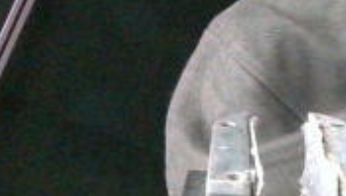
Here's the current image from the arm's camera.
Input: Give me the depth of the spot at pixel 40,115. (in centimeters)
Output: 113.3 cm
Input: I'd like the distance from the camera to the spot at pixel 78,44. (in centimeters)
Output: 111.8 cm
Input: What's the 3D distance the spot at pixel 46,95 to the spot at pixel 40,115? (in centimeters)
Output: 5.3 cm
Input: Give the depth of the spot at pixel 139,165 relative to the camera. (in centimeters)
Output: 120.3 cm
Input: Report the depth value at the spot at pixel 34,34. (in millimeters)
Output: 1095 mm
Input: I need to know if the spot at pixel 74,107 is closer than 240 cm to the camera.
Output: yes
